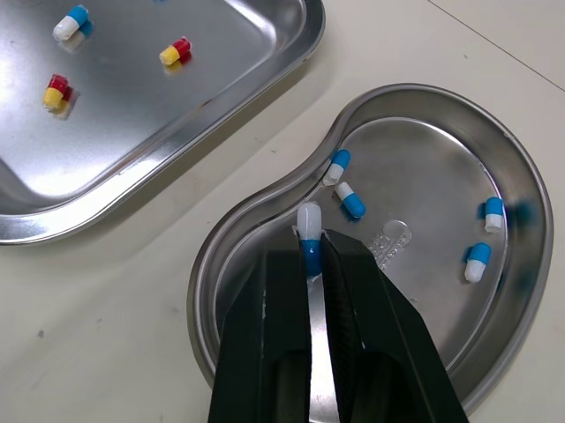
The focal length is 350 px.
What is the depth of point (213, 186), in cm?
17.0
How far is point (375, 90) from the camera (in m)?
0.172
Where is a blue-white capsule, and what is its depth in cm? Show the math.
Position in the image: (340, 160)
Edges: (328, 185), (345, 150)
Size in pixels = √((345 − 328)² + (185 − 150)²) = 39 px
Actual size ≈ 2.0 cm
Depth = focal length × actual size ÷ size in pixels = 350 × 2.0 ÷ 39 = 17.9 cm
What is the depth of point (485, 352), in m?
0.142
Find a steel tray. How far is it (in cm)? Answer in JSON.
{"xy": [139, 112], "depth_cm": 18.3}
